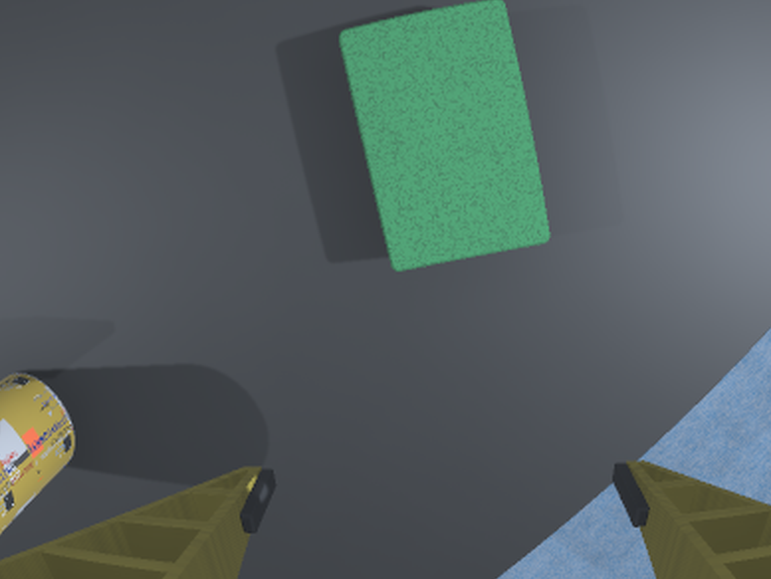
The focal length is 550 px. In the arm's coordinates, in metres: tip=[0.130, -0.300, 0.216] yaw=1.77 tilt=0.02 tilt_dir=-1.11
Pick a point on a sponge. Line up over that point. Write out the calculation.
Sponge: at (446, 133)
Going straight down, the gripper lands at: (446, 270)
Offset right in the image ≈ 0.001 m
Offset up in the image ≈ 0.060 m
Image right, in the arm's axes = (cos(yaw), sin(yaw)) = (cos(1.77), sin(1.77)) = (-0.198, 0.980)
Image up, in the arm's axes = (-sin(yaw), cos(yaw)) = (-0.980, -0.198)
Move = offset right * image right + offset up * image up = 0.001 * (-0.198, 0.980) + 0.060 * (-0.980, -0.198) = (-0.059, -0.011) m
New position = tip + move = (0.130, -0.300) + (-0.059, -0.011) = (0.071, -0.311) m
Length of the move = sqrt((-0.059)^2 + (-0.011)^2) = 0.060 m
Lined up before the move (within 0.02 m)? 0.060 >= 0.02, so no
